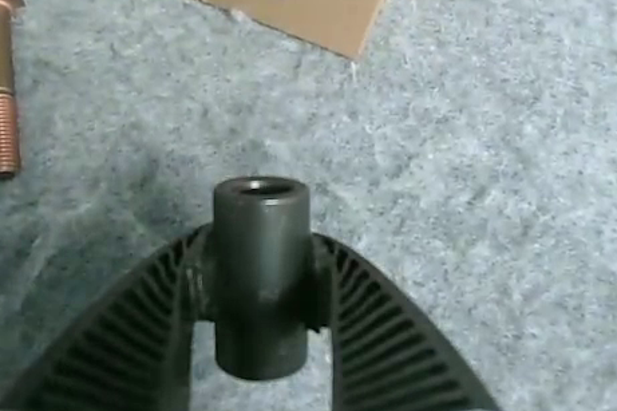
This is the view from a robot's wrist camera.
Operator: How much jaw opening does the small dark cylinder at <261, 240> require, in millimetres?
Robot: 17 mm.
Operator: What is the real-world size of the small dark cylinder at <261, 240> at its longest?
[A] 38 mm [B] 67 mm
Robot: [A]
